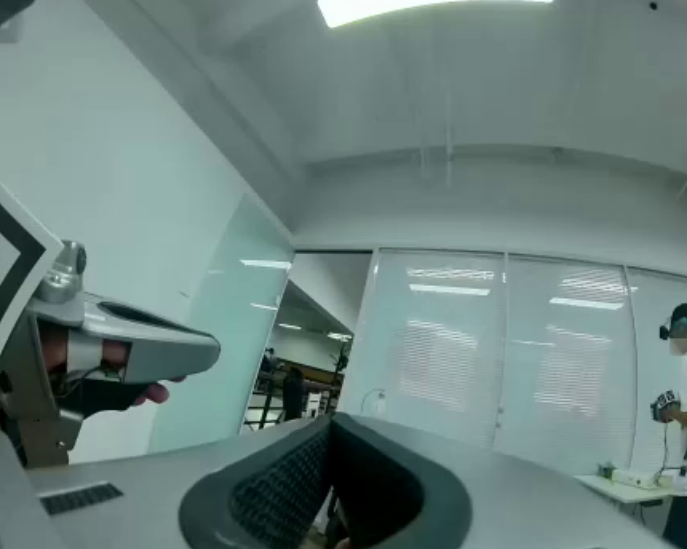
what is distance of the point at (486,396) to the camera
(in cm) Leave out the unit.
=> 134.7
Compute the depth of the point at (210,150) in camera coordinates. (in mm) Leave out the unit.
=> 1595
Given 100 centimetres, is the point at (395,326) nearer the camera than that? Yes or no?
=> no
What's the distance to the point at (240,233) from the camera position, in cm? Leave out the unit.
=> 191.9
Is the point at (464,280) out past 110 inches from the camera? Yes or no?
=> no
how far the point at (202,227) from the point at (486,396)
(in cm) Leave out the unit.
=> 229.9
